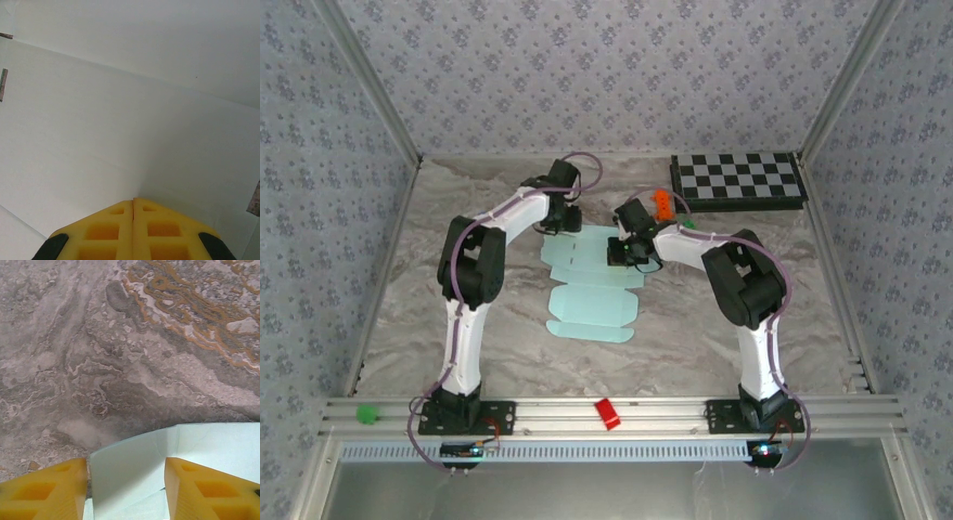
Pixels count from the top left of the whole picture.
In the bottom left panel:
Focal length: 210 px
Work out which of point column 186, row 508 and point column 245, row 439 is closer to the camera.
[a] point column 186, row 508 [b] point column 245, row 439
-> a
Range to the paper box @ column 125, row 460?
[a] 8.3 inches [b] 0.8 inches [c] 3.9 inches [d] 1.8 inches
-> c
how far away is point column 139, row 320 from the paper box @ column 125, row 460
[a] 2.7 inches [b] 22.7 inches [c] 11.2 inches [d] 5.5 inches
-> a
